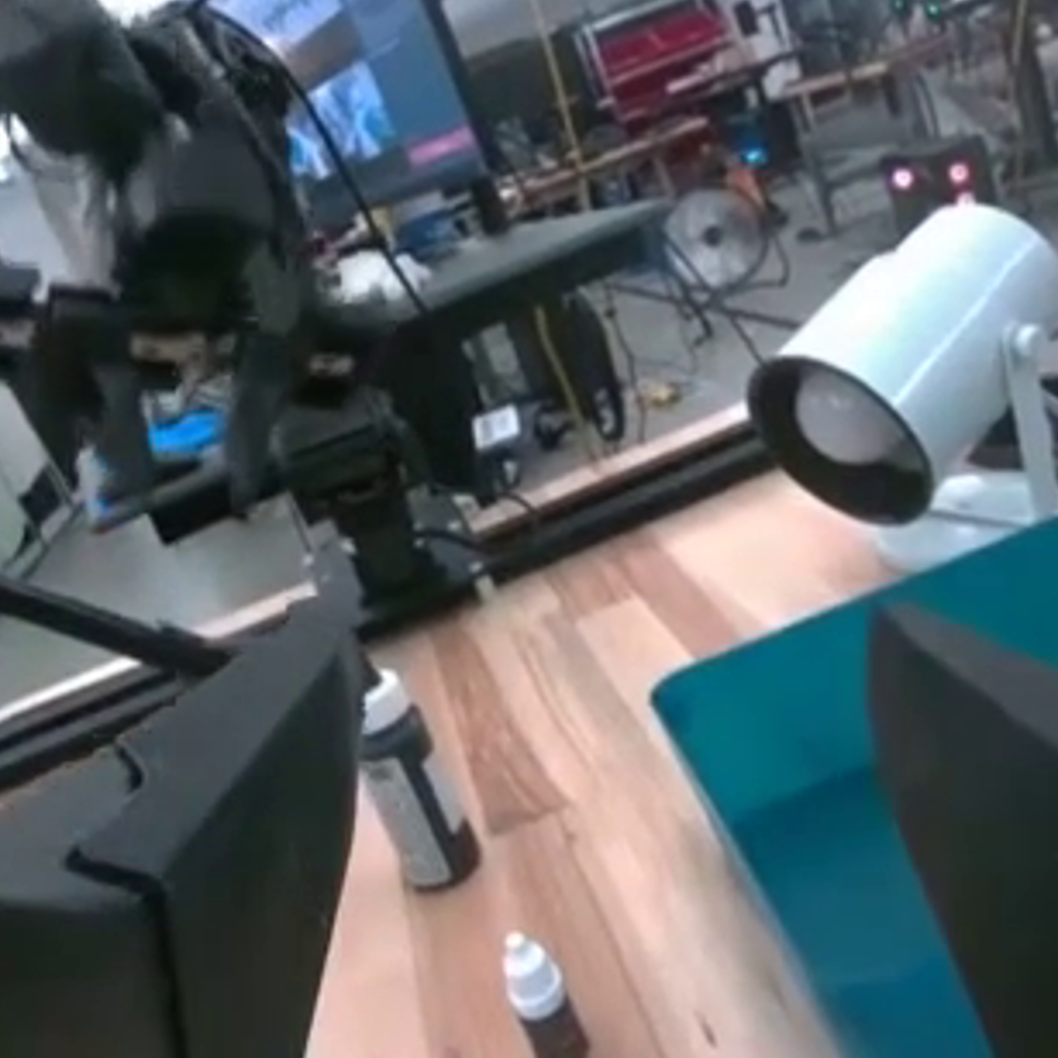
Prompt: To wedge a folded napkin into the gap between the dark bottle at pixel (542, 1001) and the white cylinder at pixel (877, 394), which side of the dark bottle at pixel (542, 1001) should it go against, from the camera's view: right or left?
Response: Right.

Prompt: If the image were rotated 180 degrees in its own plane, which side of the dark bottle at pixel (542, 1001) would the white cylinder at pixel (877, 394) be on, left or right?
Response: Left.

